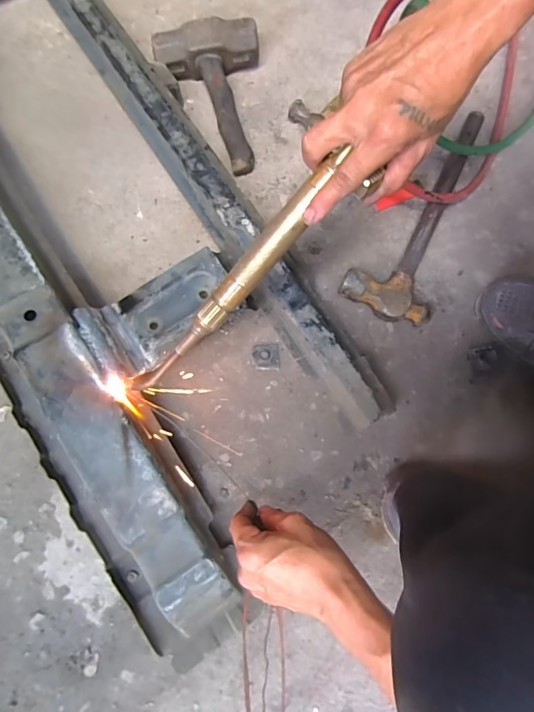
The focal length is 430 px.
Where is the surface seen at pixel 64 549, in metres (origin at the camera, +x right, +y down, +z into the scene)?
(-0.242, 0.231, 0.511)

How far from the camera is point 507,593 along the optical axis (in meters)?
0.11

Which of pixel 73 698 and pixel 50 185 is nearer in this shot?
pixel 73 698

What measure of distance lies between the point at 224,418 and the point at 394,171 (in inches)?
13.58

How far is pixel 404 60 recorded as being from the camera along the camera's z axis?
288 millimetres

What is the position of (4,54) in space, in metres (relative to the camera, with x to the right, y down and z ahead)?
(-0.424, -0.487, 0.692)

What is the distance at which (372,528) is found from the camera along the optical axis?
1.644 feet

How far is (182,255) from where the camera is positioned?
60.8 cm

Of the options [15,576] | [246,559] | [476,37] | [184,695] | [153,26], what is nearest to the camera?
[476,37]

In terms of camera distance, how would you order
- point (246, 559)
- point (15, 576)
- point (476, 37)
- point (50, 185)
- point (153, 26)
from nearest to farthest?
1. point (476, 37)
2. point (246, 559)
3. point (15, 576)
4. point (50, 185)
5. point (153, 26)

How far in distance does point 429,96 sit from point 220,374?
37.7 centimetres

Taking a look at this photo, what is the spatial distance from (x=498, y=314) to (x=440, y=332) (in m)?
0.07

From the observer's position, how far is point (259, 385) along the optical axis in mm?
557

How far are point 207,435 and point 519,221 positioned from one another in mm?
535

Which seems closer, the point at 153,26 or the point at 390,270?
the point at 390,270

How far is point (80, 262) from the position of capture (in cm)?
60.4

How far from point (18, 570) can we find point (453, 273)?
672 mm

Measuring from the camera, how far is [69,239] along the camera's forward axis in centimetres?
61.1

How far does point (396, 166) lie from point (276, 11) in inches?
23.35

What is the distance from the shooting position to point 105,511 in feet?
1.42

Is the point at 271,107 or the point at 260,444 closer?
the point at 260,444

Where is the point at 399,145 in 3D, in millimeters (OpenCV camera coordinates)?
(92, -147, 298)

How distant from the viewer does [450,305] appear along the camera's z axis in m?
0.59
